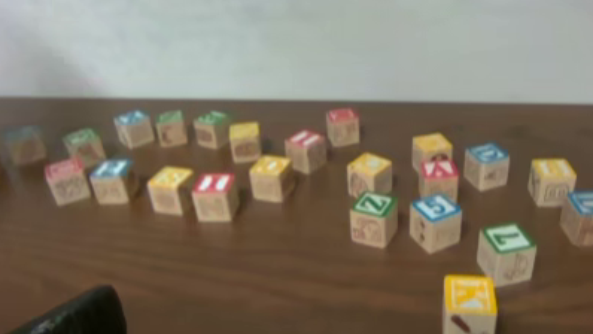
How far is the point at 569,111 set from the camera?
56.0cm

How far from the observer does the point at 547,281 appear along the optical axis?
0.33 m

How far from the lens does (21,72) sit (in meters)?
0.73

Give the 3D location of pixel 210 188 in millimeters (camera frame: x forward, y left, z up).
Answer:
(419, 70, -18)

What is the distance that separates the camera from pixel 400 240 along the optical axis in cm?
37.7

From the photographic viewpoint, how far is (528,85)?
0.57 metres

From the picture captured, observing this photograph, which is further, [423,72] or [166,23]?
[166,23]

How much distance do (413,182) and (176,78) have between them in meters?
0.38

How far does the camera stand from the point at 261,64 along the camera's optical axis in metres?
0.64

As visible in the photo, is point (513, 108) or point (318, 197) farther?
point (513, 108)

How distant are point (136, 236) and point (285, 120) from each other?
0.775ft

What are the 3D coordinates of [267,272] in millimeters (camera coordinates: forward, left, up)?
(367, 20, -78)

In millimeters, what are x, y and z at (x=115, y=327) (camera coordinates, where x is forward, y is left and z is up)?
(95, 33, -29)

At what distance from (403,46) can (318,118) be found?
0.14 meters

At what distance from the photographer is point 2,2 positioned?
68.1 centimetres

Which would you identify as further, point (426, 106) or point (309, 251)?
point (426, 106)

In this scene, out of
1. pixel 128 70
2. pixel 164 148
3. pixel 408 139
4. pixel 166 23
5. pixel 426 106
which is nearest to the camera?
pixel 408 139

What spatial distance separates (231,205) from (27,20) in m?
0.46

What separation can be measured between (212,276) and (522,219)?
0.25 metres

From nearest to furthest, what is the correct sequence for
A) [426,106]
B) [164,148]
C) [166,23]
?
[164,148] → [426,106] → [166,23]

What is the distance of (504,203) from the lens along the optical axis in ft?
1.33

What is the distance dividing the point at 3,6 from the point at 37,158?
25.5 centimetres

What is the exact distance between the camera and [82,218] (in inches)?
18.04
